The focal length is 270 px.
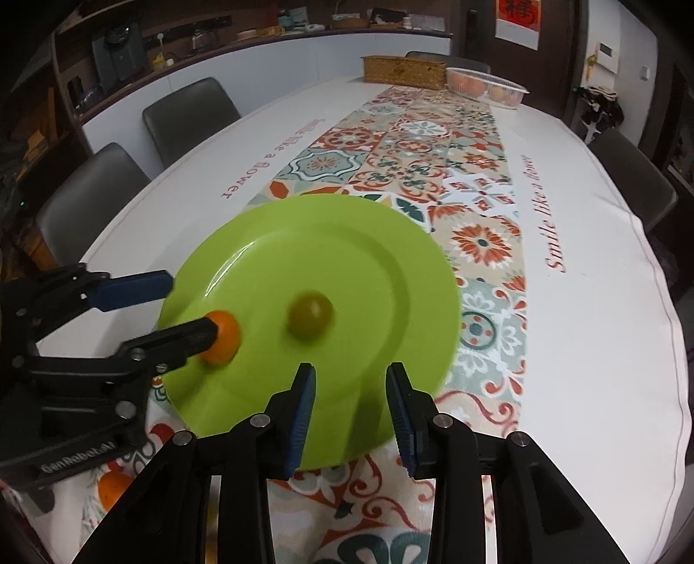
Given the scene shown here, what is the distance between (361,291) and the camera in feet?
0.616

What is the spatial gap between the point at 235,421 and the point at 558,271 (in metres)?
0.286

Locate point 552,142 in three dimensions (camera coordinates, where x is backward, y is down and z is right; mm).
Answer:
(-395, -353, 453)

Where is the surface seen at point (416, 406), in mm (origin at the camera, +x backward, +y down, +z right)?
(-85, 37, 22)

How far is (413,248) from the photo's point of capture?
7.55 inches

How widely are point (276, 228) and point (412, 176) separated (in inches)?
6.70

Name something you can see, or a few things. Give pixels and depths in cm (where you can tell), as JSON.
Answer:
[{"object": "small orange fruit", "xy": [224, 336], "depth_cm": 14.8}, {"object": "woven basket", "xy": [406, 70]}, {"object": "small green fruit", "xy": [310, 315], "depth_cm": 15.7}]

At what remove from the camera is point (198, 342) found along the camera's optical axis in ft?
0.384

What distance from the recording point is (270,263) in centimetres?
20.9

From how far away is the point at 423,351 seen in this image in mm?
148

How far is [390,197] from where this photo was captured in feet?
0.852

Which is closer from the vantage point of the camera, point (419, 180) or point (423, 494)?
point (423, 494)

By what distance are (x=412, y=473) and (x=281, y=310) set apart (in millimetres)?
144

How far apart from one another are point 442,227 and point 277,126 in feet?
1.336

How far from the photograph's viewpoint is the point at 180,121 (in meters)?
0.651

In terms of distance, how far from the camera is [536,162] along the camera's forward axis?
1.056ft

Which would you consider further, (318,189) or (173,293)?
(318,189)
